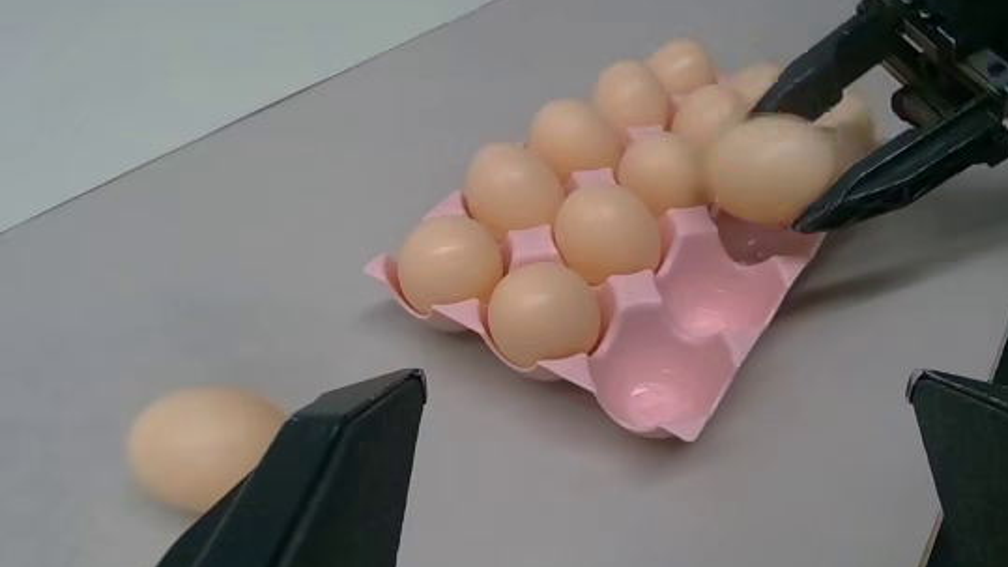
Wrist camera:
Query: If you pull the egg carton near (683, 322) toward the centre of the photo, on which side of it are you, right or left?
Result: Left
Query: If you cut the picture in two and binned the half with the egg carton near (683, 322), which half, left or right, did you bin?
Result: Right
